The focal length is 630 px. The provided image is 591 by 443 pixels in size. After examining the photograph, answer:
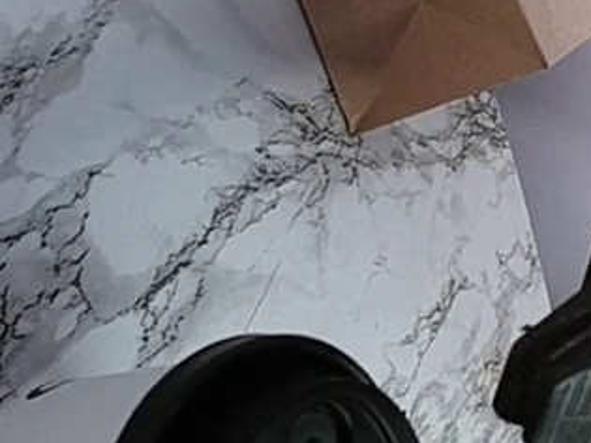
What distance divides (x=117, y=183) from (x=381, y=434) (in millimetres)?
147

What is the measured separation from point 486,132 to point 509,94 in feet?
0.371

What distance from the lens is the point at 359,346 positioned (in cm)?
32.7

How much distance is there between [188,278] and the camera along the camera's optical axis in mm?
249

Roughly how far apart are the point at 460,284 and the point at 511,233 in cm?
11.3

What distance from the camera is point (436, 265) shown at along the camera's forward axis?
403 millimetres

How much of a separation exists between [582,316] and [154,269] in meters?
0.172

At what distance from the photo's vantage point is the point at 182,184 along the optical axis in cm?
25.6

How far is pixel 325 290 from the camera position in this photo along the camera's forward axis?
12.36 inches

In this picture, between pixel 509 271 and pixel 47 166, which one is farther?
pixel 509 271

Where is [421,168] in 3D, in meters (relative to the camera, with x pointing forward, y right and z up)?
(0.408, 0.082, 0.035)

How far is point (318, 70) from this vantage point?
33.9 cm

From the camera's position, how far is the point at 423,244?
394mm

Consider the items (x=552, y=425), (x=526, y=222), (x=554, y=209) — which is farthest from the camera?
(x=554, y=209)

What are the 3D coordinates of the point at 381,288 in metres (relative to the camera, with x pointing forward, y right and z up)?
(0.352, 0.048, -0.037)

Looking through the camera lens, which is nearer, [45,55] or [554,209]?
[45,55]

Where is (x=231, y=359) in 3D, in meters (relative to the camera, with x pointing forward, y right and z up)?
(0.117, -0.012, -0.026)

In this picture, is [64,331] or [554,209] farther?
[554,209]

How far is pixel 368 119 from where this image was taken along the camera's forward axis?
1.135 ft

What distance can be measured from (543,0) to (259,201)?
17.1 cm

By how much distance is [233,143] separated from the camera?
28.1cm

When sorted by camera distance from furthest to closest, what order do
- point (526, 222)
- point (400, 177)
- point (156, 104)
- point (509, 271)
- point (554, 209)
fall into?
point (554, 209)
point (526, 222)
point (509, 271)
point (400, 177)
point (156, 104)

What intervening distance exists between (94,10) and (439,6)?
0.557 feet
